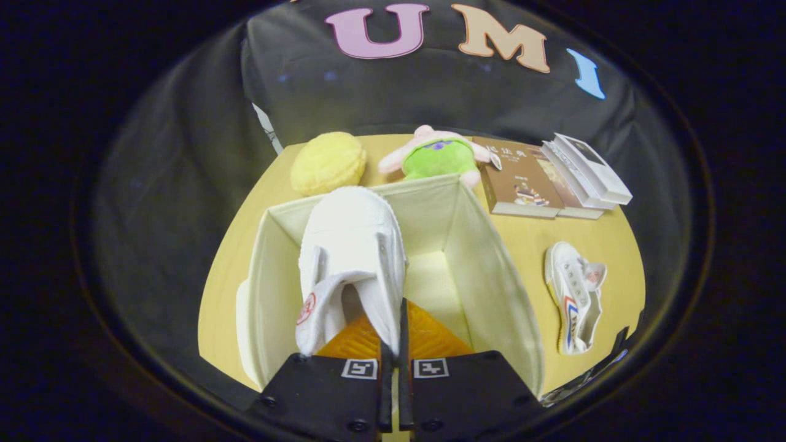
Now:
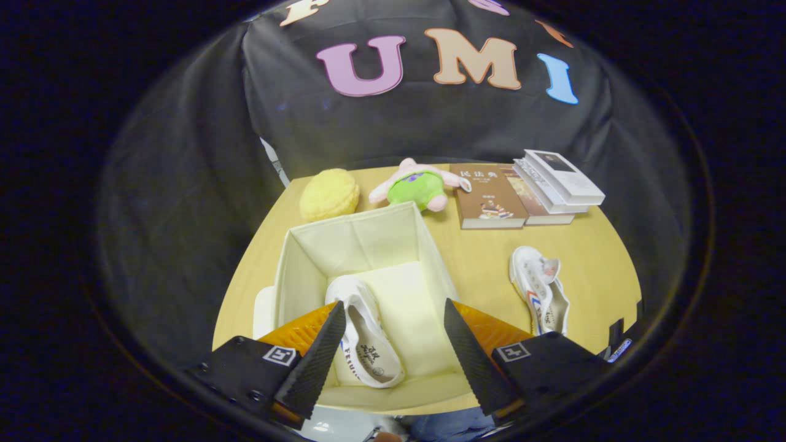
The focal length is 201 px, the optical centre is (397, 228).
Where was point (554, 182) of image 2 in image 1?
[588, 173]
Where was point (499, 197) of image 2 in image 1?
[532, 180]
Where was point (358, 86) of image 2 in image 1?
[370, 49]
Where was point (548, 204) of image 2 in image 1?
[582, 196]
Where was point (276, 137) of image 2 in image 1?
[270, 101]
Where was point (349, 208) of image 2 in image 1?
[353, 178]
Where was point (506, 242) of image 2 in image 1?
[538, 234]
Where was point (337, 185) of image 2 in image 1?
[339, 149]
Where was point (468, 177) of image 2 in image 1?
[496, 153]
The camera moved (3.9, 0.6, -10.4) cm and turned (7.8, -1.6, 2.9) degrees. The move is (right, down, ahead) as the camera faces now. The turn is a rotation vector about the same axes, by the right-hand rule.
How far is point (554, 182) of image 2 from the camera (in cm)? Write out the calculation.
Same point in image 1: (588, 173)
Lens distortion: too large to triangulate
Depth by eye ≈ 42.9 cm
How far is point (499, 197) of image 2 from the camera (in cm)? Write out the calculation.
Same point in image 1: (532, 180)
Lens distortion: too large to triangulate
Depth by eye ≈ 48.3 cm
